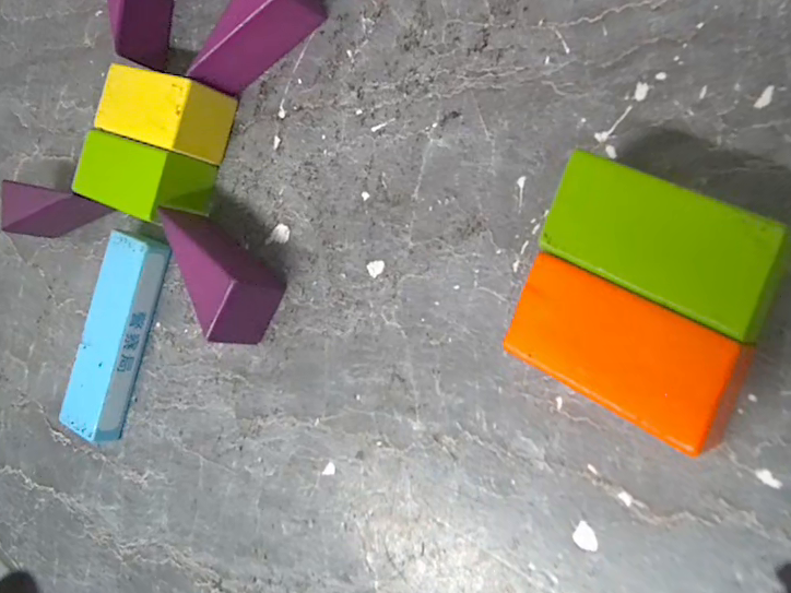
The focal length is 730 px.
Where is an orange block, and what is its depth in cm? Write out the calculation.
Location: (629, 367)
Edges: (516, 308), (731, 407)
Apparent size = √((731 − 516)² + (407 − 308)²) = 237 px
True size ≈ 6.3 cm
Distance = focal length × true size ÷ apparent size = 730 × 6.3 ÷ 237 = 19.4 cm
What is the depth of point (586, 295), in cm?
21.2
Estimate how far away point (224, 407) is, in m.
0.311
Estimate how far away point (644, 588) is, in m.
0.215
